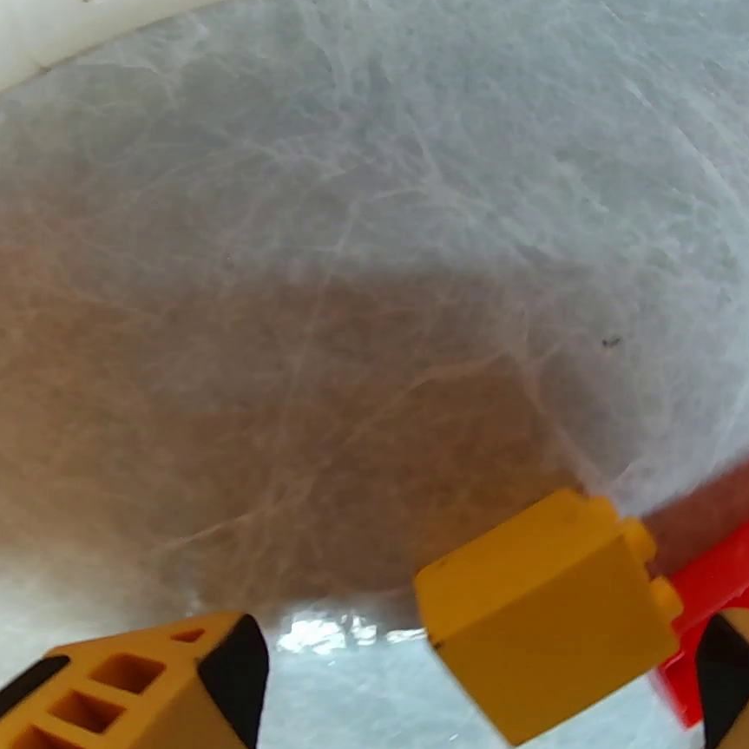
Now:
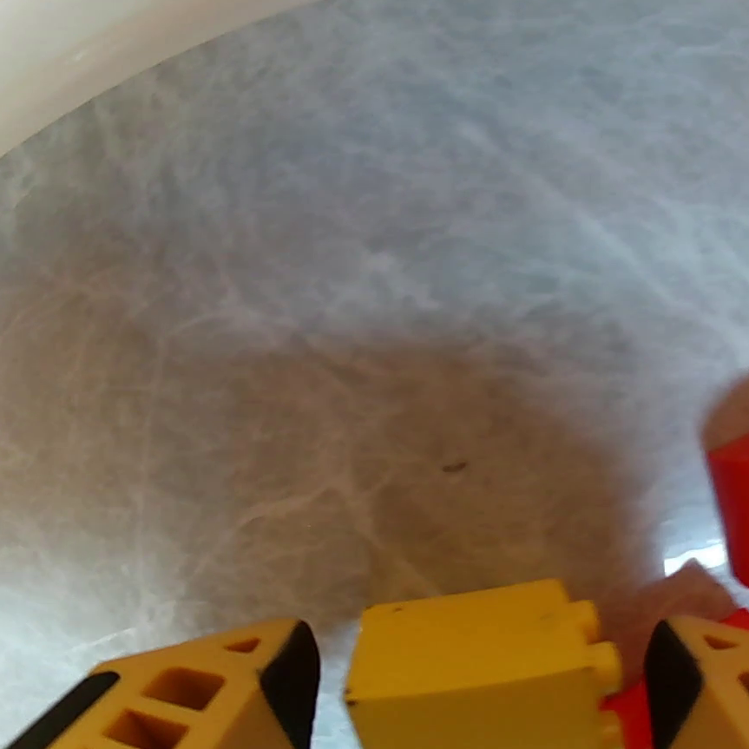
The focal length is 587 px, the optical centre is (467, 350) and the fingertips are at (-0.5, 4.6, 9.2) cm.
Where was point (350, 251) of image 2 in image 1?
[541, 156]
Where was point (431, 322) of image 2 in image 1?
[601, 221]
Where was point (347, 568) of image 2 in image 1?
[510, 432]
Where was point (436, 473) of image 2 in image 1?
[597, 346]
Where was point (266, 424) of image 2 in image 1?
[453, 291]
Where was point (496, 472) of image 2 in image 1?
[640, 350]
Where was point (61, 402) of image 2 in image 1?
[215, 258]
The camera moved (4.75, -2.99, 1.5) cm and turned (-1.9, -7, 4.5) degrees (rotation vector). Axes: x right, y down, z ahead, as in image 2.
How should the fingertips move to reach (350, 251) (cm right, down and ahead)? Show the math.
Match in image 1: (541, 156)
Lens distortion: small
Corrected for the turn = (541, 156) rotated by (1.9, 7, -4.5) degrees = (600, 121)
Disparity in x = 600 − 350 = 250 px
Pixels from centre = 600 − 467 = 133 px
Depth = (focal length × move right − pixels from centre × move ahead) ÷ disparity = (587 × 4.75 − 133 × 1.5) ÷ 250 = (2788.25 − 199.5) ÷ 250 = 2588.75 ÷ 250 = 10.4 cm
Right of the camera = (x − centre x) × depth ÷ focal length = (350 − 467) × 10.4 ÷ 587 = -2.1 cm
Down from the camera = (y − centre y) × depth ÷ focal length = (251 − 350) × 10.4 ÷ 587 = -1.8 cm
Offset = (right, down, depth) − fingertips = (-2.1, -1.8, 10.4) − (-0.5, 4.6, 9.2) = (-1.6, -6.4, 1.2) cm
If I closed now, would that point be between the fingertips? no
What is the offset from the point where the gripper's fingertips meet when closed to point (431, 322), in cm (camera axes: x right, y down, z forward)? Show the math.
Match in image 1: (601, 221)
Lens distortion: small
Corrected for the turn = (601, 221) rotated by (1.9, 7, -4.5) degrees = (668, 182)
Disparity in x = 668 − 431 = 237 px
Pixels from centre = 668 − 467 = 201 px
Depth = (focal length × move right − pixels from centre × move ahead) ÷ disparity = (587 × 4.75 − 201 × 1.5) ÷ 237 = (2788.25 − 301.5) ÷ 237 = 2486.75 ÷ 237 = 10.5 cm
Right of the camera = (x − centre x) × depth ÷ focal length = (431 − 467) × 10.5 ÷ 587 = -0.6 cm
Down from the camera = (y − centre y) × depth ÷ focal length = (322 − 350) × 10.5 ÷ 587 = -0.5 cm
Offset = (right, down, depth) − fingertips = (-0.6, -0.5, 10.5) − (-0.5, 4.6, 9.2) = (-0.1, -5.1, 1.3) cm
If I closed now, would that point be between the fingertips? no
